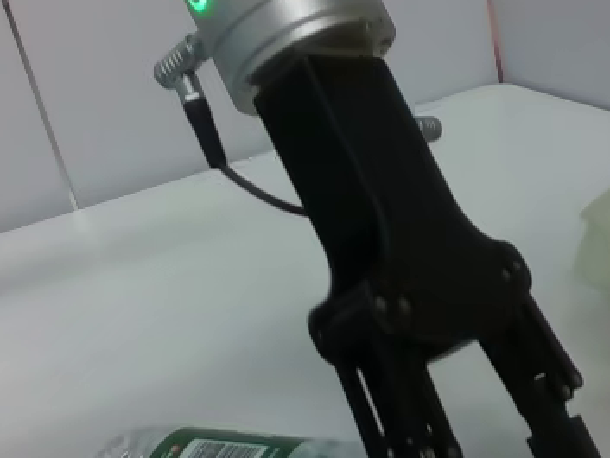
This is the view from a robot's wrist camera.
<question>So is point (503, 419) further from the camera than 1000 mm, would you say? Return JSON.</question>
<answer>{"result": false}</answer>
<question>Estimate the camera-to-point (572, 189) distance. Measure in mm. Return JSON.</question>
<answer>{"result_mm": 691}</answer>
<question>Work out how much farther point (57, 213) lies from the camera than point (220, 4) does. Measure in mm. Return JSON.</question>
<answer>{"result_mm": 573}</answer>
